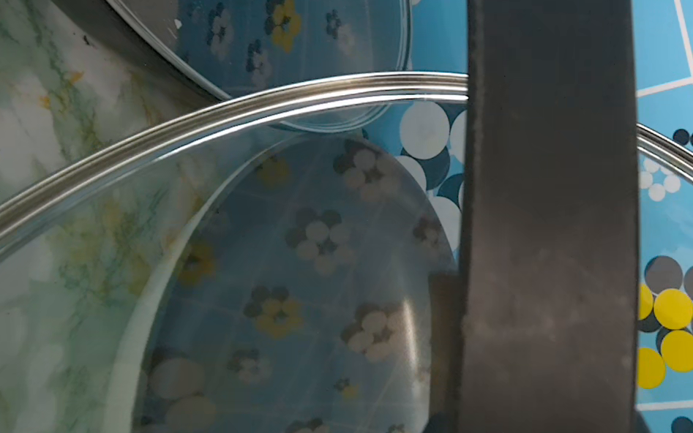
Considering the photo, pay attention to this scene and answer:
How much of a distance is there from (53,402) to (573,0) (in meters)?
0.316

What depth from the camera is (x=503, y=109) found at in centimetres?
7.8

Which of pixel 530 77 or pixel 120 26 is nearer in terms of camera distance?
pixel 530 77

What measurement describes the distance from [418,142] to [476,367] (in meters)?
0.446

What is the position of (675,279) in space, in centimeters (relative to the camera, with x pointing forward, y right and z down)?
(37.6, 28.5, 5.7)

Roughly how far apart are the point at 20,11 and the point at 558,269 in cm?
33.4

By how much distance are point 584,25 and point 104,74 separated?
1.079ft

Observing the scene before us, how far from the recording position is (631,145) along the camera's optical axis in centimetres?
7.4

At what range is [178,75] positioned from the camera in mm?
277

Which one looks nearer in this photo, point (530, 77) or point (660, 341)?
point (530, 77)

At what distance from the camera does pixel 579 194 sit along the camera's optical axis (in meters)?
0.075

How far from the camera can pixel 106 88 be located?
350 millimetres

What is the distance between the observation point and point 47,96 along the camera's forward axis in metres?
0.327

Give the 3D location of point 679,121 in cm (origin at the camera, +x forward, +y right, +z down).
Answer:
(36.3, 28.7, -7.6)

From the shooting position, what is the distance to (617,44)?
0.250 feet

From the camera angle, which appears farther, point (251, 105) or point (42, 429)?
point (42, 429)

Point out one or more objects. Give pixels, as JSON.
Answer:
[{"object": "glass pot lid", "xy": [102, 166]}]

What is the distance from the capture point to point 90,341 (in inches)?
12.97
